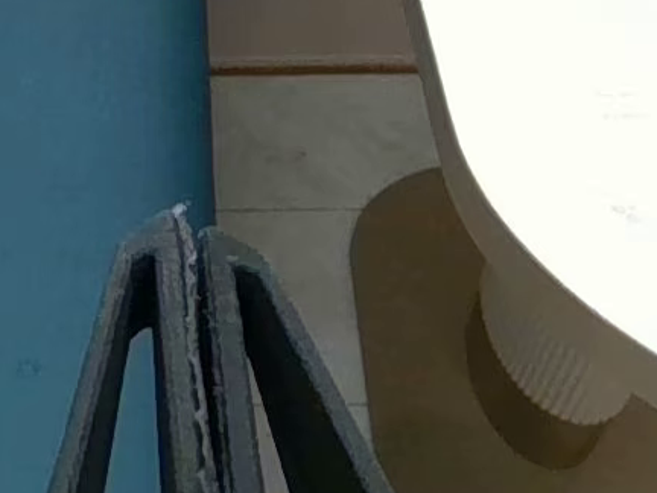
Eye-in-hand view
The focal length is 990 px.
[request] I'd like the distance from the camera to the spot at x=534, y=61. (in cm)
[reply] 41.4 cm
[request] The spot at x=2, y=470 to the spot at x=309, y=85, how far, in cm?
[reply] 109.1 cm
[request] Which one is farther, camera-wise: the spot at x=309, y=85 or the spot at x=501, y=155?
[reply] the spot at x=309, y=85
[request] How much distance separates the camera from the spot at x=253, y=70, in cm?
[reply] 156.1 cm
